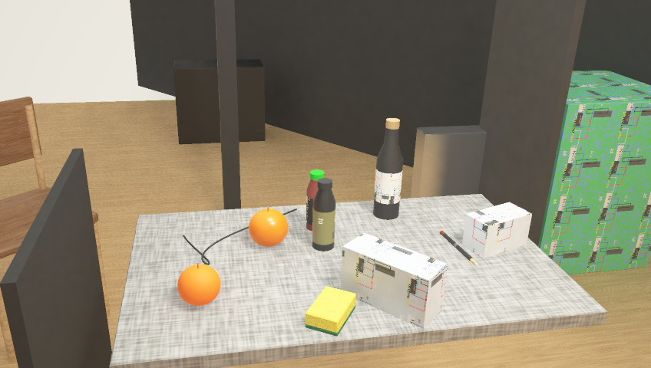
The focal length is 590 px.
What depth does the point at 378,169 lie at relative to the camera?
1.330 m

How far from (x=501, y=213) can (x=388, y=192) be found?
250 millimetres

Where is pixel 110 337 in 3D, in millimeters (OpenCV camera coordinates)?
(-839, 602, 2309)

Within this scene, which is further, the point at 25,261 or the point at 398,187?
the point at 398,187

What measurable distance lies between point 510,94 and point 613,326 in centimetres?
106.5

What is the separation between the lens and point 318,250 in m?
1.221

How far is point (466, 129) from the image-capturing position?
280.3 centimetres

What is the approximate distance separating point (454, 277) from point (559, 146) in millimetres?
1626

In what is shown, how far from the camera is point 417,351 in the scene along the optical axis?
89.92 inches

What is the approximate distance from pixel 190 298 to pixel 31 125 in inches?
67.02

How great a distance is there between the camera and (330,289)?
3.402 ft

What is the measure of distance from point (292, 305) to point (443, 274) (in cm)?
26.8

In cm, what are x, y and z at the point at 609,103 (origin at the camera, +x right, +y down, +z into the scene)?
(120.1, -34.3, 249.9)

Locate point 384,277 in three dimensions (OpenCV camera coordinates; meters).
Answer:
(0.101, 0.159, 1.005)

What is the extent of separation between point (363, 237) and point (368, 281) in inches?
3.41

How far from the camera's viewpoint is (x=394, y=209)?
1.357 m

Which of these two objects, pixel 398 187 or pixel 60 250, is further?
pixel 398 187

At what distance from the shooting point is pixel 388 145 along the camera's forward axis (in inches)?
51.41

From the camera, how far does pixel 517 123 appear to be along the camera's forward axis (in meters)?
2.491

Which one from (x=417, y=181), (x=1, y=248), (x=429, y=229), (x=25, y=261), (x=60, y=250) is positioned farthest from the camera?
(x=417, y=181)

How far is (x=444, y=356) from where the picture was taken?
7.427ft

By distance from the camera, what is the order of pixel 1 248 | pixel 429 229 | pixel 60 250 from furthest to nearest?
pixel 1 248 > pixel 429 229 > pixel 60 250
